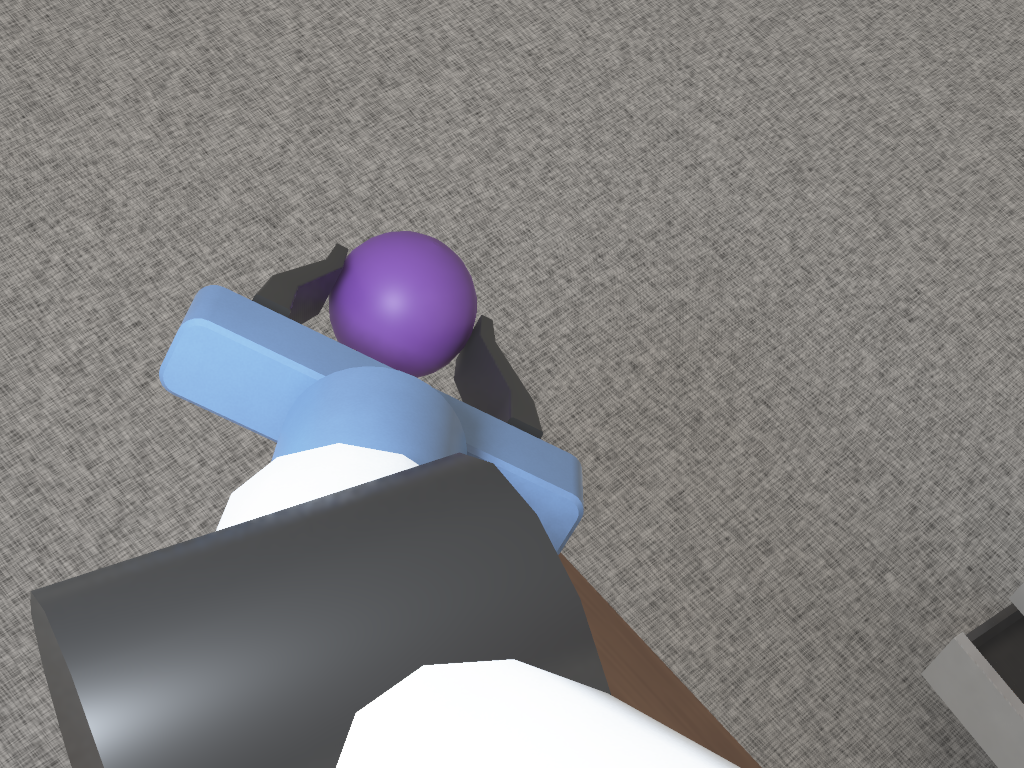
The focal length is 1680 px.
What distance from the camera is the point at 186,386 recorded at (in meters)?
0.532

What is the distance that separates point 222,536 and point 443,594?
0.059m

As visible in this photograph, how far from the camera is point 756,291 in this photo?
199.3 centimetres

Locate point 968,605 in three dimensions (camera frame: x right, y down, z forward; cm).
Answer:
(48.9, 23.7, 180.4)

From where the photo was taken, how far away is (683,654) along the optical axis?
5.632ft

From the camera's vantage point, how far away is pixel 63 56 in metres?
2.014

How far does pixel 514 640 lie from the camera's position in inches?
14.85

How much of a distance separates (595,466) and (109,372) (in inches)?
20.80

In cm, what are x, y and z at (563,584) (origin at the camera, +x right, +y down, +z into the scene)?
(1.2, 4.6, 38.5)

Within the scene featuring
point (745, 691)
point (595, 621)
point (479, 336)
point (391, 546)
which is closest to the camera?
point (391, 546)

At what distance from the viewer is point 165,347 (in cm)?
181.5

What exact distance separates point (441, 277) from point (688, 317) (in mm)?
1351

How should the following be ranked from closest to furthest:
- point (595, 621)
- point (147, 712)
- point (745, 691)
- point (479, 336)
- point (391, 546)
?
point (147, 712)
point (391, 546)
point (479, 336)
point (595, 621)
point (745, 691)

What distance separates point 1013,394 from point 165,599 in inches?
68.18

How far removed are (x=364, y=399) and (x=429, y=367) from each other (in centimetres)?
13.3

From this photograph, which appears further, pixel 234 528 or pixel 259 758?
pixel 234 528

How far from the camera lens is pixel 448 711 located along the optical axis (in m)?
0.360

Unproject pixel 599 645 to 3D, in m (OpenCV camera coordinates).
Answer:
(0.045, 0.134, 0.860)

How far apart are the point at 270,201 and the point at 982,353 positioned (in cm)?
85.7

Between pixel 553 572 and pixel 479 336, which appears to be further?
pixel 479 336

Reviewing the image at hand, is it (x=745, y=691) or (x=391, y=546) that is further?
(x=745, y=691)

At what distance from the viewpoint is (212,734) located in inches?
13.87

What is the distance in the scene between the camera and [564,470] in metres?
0.559
